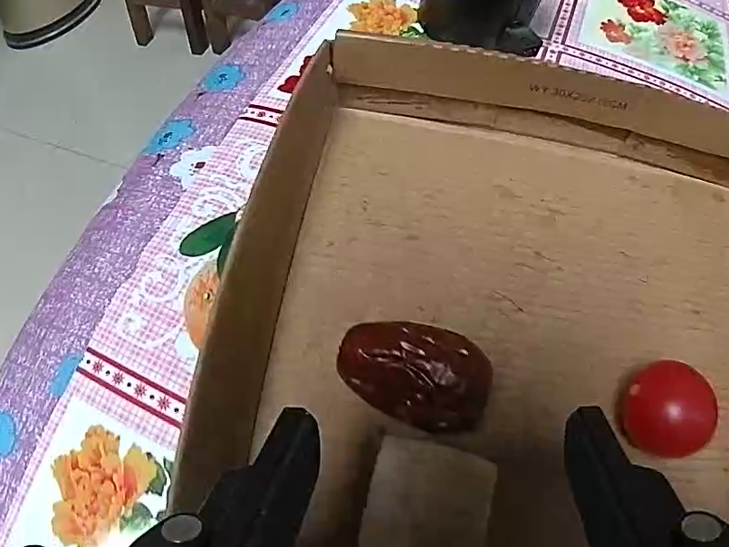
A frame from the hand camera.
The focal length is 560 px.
In this picture, the date is positioned, with respect to the cardboard tray at column 558, row 95, to the left.
Vertical direction of the date from the cardboard tray at column 558, row 95 in the frame: down
